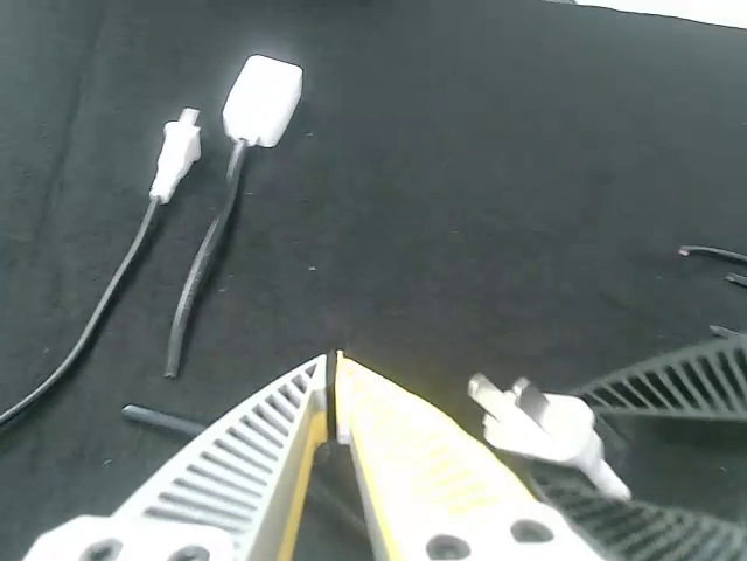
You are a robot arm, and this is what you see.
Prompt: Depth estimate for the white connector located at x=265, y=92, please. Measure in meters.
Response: It's roughly 0.297 meters from the lens.

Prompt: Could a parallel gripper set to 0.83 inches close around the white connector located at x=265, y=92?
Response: No

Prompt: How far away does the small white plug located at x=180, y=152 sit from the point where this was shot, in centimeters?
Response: About 26.8 centimeters from the camera.

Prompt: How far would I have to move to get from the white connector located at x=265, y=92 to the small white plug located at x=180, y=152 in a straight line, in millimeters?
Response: I get 62 millimeters.

